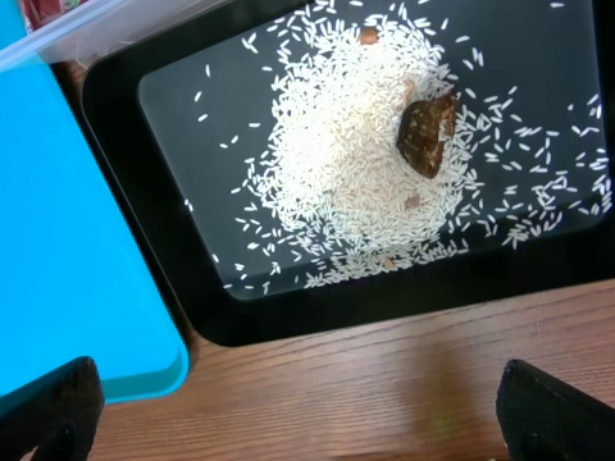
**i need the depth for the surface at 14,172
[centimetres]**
around 29.1cm

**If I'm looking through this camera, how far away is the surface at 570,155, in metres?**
around 0.229m

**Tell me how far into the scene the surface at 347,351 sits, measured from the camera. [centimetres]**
around 30.8cm

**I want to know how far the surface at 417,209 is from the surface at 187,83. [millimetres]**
around 156mm

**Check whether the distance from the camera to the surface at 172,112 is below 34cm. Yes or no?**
yes

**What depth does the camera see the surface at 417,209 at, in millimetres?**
around 252mm

